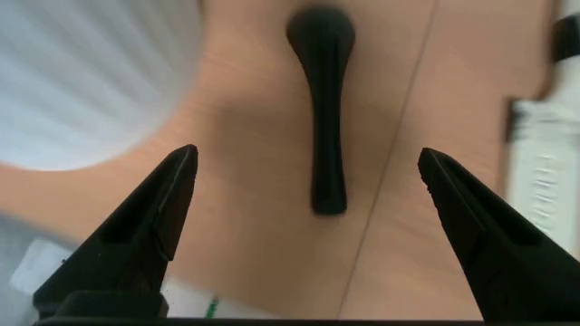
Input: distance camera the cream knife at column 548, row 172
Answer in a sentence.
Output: The distance between the lens and the cream knife at column 548, row 172 is 206 mm.
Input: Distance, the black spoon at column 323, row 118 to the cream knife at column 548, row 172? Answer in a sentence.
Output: The straight-line distance between the black spoon at column 323, row 118 and the cream knife at column 548, row 172 is 165 mm.
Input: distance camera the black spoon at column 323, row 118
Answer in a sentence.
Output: From where the picture was taken, the black spoon at column 323, row 118 is about 198 mm away.
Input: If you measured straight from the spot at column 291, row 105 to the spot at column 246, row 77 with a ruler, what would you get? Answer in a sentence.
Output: Going straight from the spot at column 291, row 105 to the spot at column 246, row 77 covers 38 mm.
